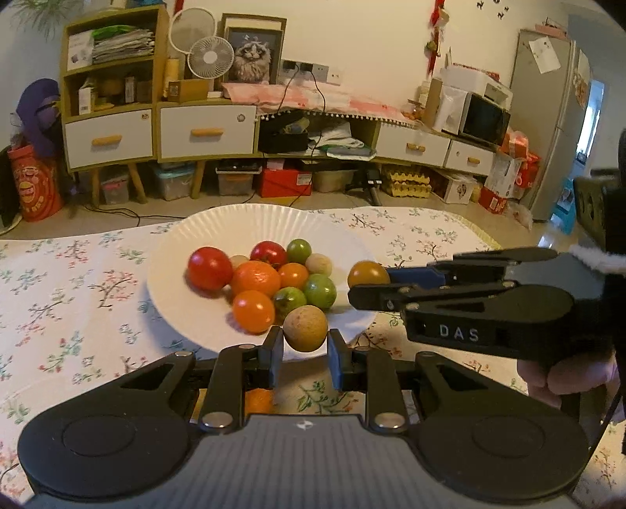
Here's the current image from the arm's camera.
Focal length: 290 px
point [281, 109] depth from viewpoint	0.970 m
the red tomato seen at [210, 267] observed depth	0.226 m
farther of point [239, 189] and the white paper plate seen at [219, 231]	point [239, 189]
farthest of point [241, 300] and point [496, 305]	point [241, 300]
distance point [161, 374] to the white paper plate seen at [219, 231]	0.229 m
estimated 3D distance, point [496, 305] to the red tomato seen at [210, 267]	0.200 m
